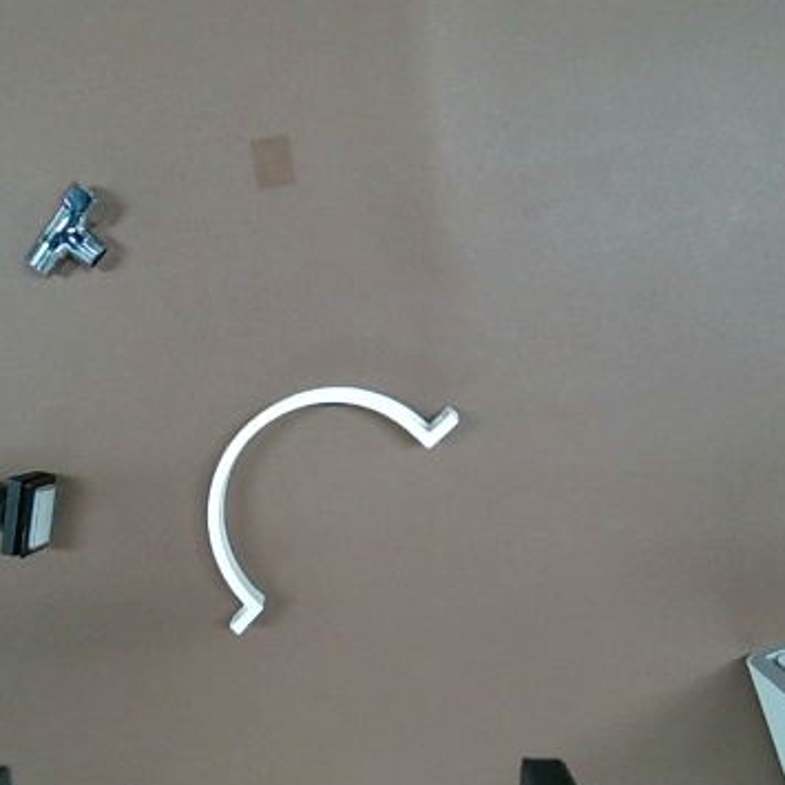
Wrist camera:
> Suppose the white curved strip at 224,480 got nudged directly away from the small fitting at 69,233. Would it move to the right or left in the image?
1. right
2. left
1
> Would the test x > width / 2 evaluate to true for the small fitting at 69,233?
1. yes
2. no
2
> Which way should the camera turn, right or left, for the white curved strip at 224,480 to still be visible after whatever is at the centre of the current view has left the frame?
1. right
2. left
2
